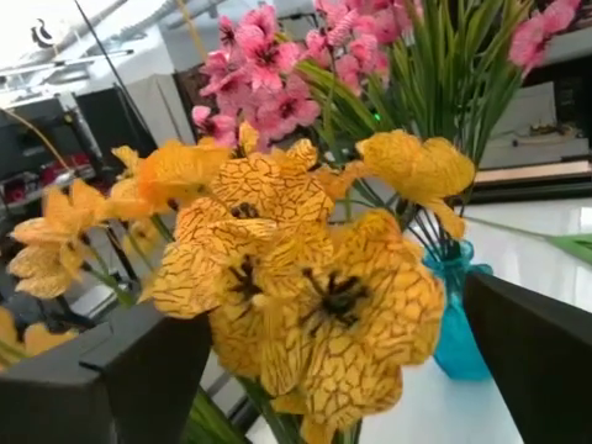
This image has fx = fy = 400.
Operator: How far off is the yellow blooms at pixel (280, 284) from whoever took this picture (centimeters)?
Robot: 8.9cm
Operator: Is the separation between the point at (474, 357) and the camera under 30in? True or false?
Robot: true
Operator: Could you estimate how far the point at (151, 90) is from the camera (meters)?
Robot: 4.749m
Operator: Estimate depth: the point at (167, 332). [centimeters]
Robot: 7.6cm
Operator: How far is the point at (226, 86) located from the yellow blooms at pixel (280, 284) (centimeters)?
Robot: 18.8cm
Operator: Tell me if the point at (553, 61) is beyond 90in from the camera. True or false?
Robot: false
